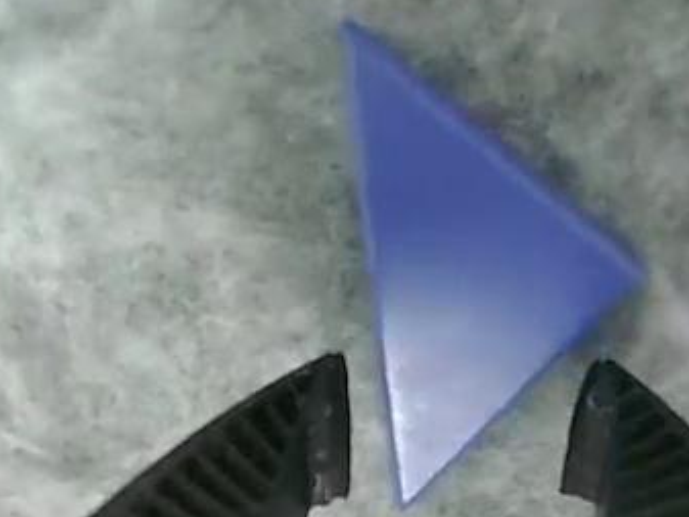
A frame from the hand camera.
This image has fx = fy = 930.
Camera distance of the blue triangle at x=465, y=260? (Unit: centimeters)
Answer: approx. 11.4 centimeters
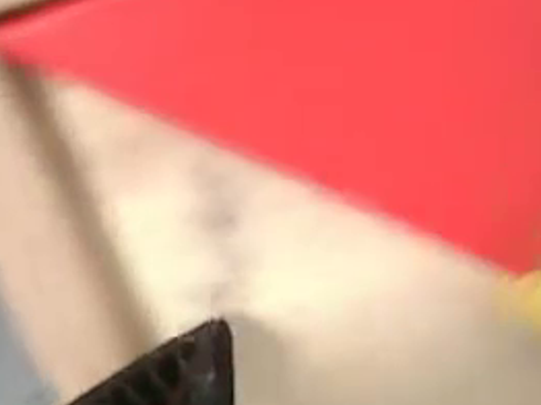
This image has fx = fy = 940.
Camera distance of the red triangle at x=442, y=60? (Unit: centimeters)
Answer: approx. 11.1 centimeters
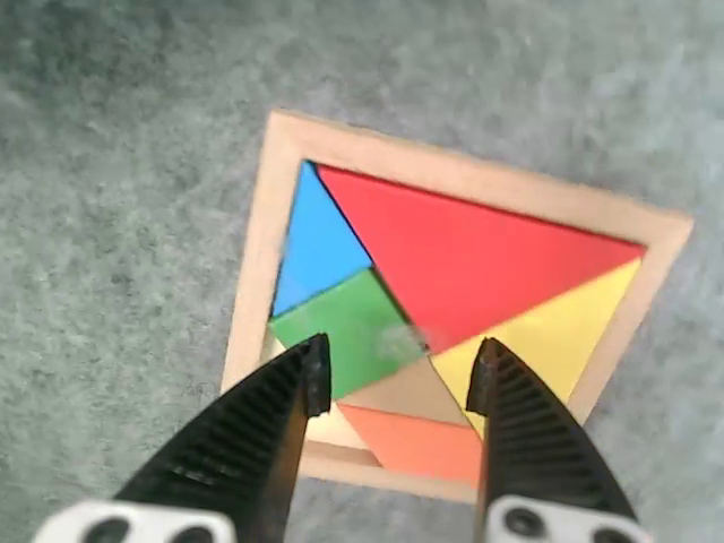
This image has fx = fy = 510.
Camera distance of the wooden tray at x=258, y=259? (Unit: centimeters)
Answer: approx. 15.0 centimeters
